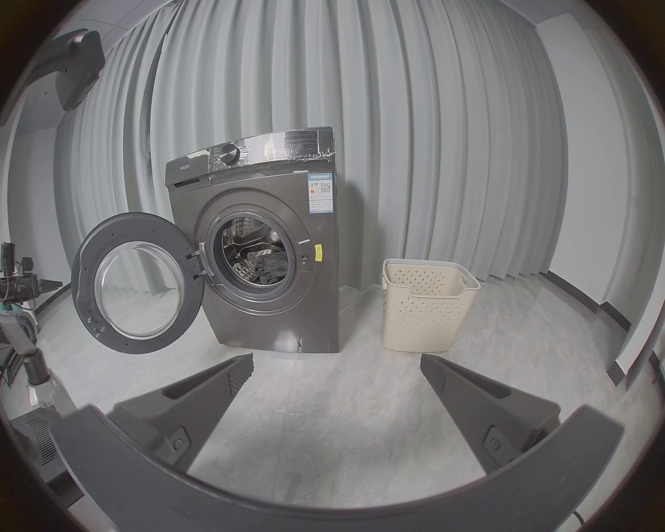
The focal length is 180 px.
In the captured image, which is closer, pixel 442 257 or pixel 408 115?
pixel 408 115

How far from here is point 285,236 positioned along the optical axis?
0.53m

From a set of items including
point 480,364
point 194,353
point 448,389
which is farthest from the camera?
point 194,353

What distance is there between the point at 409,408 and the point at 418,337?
0.935ft

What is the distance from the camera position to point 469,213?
1.00m

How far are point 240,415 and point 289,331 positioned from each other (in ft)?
1.22

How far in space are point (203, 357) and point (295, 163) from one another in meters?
0.92

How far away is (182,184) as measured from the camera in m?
0.46

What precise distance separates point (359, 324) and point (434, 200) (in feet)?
2.83

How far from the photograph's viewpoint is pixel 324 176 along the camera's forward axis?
1.490 ft

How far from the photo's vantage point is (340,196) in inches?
39.95

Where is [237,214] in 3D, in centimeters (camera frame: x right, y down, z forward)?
(-29.1, -15.7, 50.2)

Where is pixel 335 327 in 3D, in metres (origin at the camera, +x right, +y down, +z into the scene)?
(0.009, 0.235, 0.670)

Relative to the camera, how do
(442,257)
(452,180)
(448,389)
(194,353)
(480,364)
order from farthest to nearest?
(442,257), (452,180), (194,353), (480,364), (448,389)

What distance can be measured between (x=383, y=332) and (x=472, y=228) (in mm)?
969

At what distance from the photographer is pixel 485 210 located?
3.165ft

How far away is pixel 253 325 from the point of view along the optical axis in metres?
0.69

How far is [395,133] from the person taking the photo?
0.83m

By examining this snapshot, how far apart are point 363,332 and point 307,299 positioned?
1.340 ft

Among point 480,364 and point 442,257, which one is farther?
point 442,257

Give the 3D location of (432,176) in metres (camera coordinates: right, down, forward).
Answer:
(0.579, -0.520, 0.905)

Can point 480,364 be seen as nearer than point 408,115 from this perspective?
Yes

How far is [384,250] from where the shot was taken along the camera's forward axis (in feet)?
3.76
